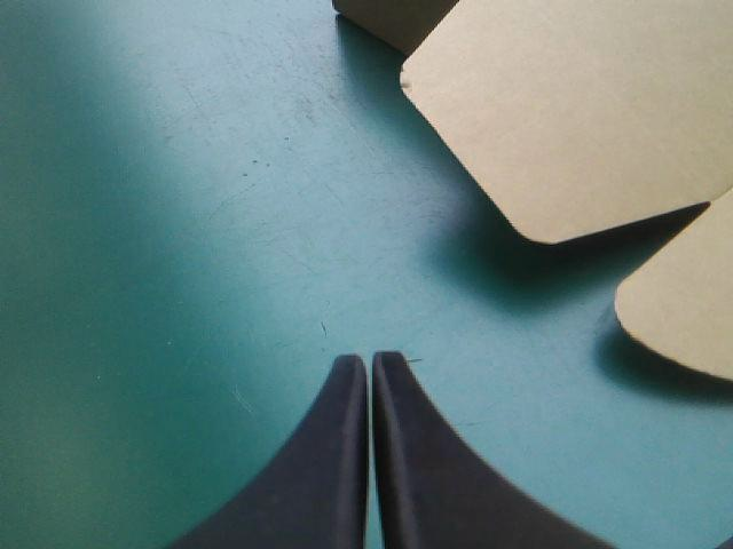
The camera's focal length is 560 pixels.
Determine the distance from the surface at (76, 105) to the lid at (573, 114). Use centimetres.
39.2 centimetres or so.

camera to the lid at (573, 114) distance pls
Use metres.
About 0.276 metres.

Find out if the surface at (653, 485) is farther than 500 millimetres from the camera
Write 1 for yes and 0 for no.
0

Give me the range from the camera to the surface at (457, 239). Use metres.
About 0.334 metres.

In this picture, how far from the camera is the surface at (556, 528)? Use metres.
Approximately 0.060 metres.

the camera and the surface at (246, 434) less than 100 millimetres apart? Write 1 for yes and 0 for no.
0

